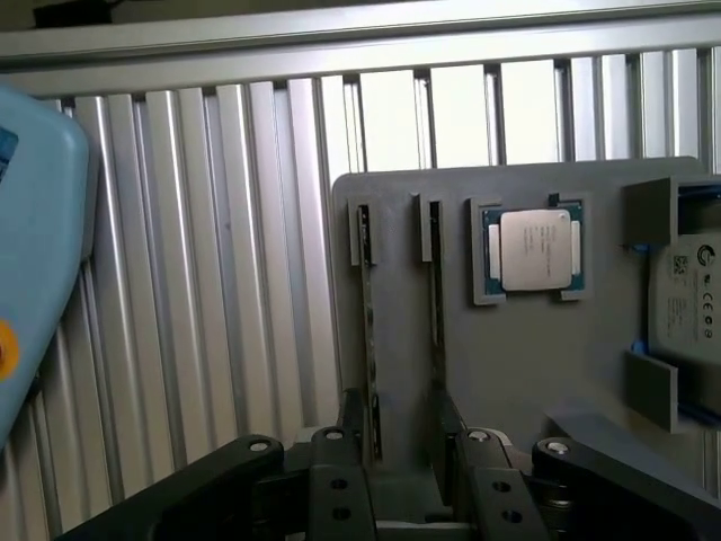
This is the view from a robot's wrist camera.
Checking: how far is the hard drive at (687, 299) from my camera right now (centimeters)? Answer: Along the camera's viewing axis, the hard drive at (687, 299) is 21.4 cm out.
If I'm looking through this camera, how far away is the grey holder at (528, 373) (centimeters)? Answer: The grey holder at (528, 373) appears at a camera distance of 25.2 cm.
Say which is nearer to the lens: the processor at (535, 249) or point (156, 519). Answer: Of the two, the processor at (535, 249) and point (156, 519), the one nearest the camera is point (156, 519).
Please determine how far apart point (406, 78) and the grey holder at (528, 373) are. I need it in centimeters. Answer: The real-world distance between point (406, 78) and the grey holder at (528, 373) is approximately 18.2 cm.
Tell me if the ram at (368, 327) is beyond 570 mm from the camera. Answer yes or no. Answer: no
